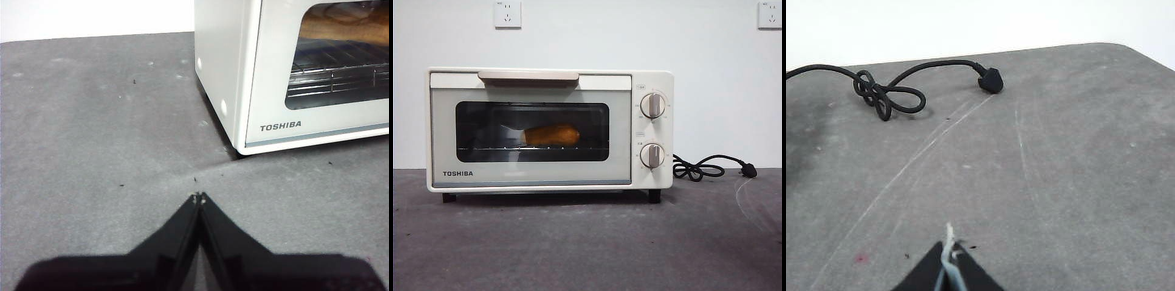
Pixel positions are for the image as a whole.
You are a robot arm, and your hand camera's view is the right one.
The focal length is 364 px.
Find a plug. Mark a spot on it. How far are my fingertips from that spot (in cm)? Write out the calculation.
Where the fingertips would meet: at (948, 250), depth ~ 13.4 cm
Plug: at (990, 79), depth ~ 52.8 cm
Forward = object depth - fingertip depth = 52.8 - 13.4 = 39.4 cm
Right of the fingertips ~ 6.0 cm
Down from the fingertips ~ -17.1 cm
Distance = sqrt(forward**2 + right**2 + down**2) = sqrt(39.4**2 + 6.0**2 + (-17.1)**2) = 43.4 cm
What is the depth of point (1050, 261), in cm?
26.9
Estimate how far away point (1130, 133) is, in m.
0.416
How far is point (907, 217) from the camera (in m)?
0.319
